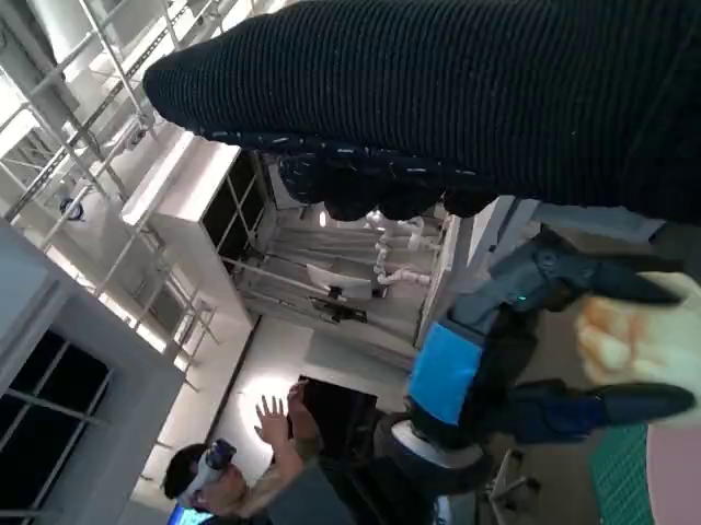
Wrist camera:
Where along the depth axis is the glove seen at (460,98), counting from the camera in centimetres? That's 10.1 cm.
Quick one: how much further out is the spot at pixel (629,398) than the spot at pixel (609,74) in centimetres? 10.8 cm behind.
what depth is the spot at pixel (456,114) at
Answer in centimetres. Depth: 10.2 cm.
